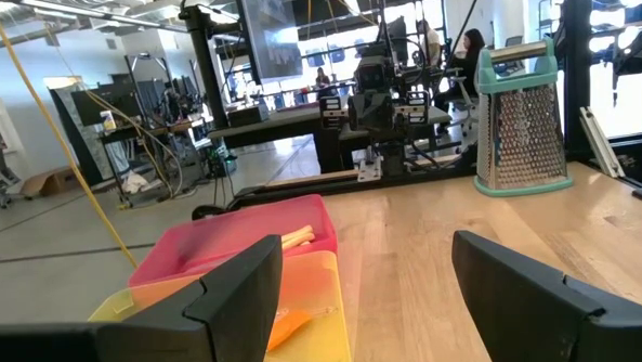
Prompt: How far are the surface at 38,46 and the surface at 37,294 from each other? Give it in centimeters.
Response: 383.1

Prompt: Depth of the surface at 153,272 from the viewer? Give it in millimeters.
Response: 485

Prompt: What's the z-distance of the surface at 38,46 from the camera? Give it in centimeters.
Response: 477.7

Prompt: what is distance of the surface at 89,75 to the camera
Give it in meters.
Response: 5.157

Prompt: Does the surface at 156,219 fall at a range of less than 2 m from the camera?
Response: No.

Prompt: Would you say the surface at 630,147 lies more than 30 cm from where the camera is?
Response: Yes.

